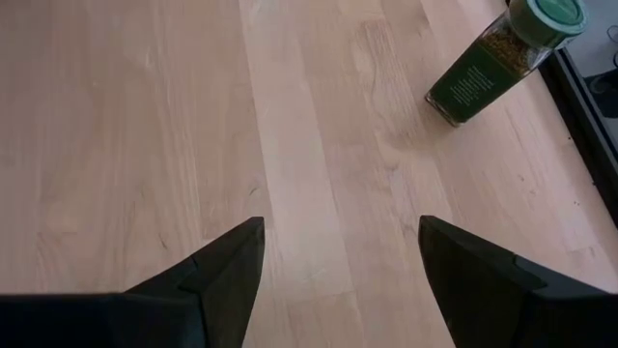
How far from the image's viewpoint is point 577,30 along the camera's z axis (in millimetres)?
181

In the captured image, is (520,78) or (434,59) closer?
(520,78)

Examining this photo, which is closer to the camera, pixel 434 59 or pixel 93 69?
pixel 93 69

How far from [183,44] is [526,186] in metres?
0.312

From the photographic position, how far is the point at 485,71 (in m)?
0.222

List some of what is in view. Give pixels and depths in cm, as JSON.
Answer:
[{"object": "green-lidded jar", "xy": [502, 58], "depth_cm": 20.9}]

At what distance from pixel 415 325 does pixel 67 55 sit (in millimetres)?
313

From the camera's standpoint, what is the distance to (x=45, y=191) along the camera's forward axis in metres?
0.194

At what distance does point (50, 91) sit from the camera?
0.706 feet

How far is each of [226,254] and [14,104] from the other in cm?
23.1

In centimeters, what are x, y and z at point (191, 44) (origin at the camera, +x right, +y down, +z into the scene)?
(-9.5, -10.5, 25.1)

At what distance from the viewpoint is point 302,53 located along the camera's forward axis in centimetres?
27.0

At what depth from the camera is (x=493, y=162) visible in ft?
0.891

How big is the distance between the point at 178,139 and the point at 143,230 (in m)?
0.066

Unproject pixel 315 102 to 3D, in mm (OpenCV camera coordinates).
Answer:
(4, -60, 256)

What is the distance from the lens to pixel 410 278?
22.2cm

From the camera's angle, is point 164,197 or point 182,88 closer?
point 164,197

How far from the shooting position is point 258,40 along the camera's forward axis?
0.266m
